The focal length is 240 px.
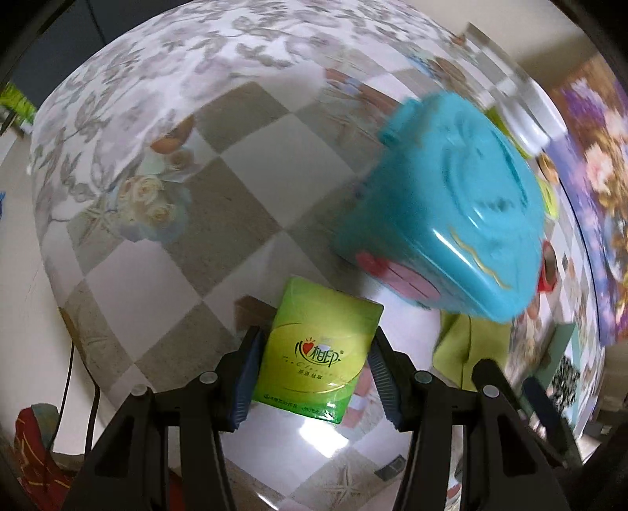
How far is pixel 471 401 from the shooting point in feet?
0.201

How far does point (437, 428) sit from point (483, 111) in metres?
0.324

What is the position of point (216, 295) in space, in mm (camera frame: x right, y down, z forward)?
(-51, 13, 120)

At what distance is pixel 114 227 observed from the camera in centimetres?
11.1

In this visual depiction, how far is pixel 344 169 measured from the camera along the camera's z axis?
0.466 ft

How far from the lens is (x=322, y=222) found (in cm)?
13.5

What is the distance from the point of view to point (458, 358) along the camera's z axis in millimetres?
143

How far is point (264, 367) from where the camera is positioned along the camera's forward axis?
10.0 centimetres

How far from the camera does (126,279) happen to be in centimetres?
11.1

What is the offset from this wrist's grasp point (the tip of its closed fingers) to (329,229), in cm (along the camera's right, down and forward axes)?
(0.9, -5.8, 0.5)

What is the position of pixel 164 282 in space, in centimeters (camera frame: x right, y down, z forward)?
(-8.2, 0.7, 11.5)

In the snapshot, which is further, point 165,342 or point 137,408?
point 165,342

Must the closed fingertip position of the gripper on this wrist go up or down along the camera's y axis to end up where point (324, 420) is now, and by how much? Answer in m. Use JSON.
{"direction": "down", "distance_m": 0.036}

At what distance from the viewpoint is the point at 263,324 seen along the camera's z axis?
4.85 inches

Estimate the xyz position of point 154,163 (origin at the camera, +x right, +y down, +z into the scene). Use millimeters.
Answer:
(-103, -69, 120)

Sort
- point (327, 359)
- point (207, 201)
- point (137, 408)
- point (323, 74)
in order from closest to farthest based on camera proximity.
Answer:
point (137, 408)
point (327, 359)
point (207, 201)
point (323, 74)

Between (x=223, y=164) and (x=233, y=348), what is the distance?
0.349 ft

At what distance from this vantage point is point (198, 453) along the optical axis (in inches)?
1.69

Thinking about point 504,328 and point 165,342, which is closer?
point 165,342

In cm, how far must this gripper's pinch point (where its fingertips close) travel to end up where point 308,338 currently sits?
3.0

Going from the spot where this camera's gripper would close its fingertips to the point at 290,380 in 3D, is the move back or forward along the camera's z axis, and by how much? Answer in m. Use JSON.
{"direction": "back", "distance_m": 0.032}

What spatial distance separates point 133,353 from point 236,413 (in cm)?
8.9

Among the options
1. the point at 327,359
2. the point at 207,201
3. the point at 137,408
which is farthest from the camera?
the point at 207,201

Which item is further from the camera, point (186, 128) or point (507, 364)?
point (507, 364)

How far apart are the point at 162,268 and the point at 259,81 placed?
0.151 metres

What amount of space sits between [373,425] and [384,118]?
0.716 feet

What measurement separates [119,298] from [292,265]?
0.352 feet
